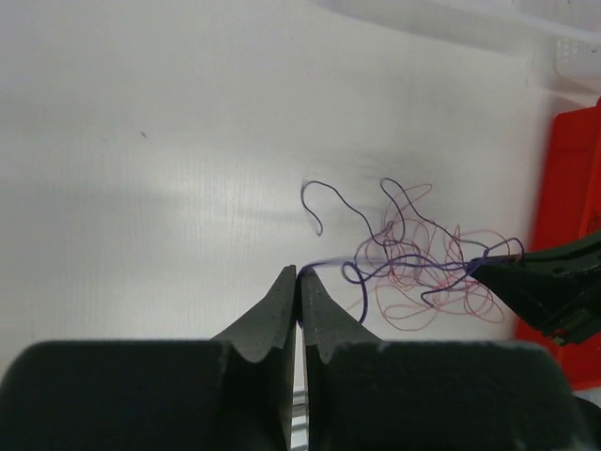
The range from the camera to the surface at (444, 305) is 20.3 inches.
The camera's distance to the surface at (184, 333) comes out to 15.1 inches.
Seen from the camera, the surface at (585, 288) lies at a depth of 11.4 inches.
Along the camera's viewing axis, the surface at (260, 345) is 2.9 inches out.
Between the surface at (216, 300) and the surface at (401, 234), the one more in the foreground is the surface at (216, 300).
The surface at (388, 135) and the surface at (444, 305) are 9.9 inches apart.
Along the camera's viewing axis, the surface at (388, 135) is 17.5 inches out.
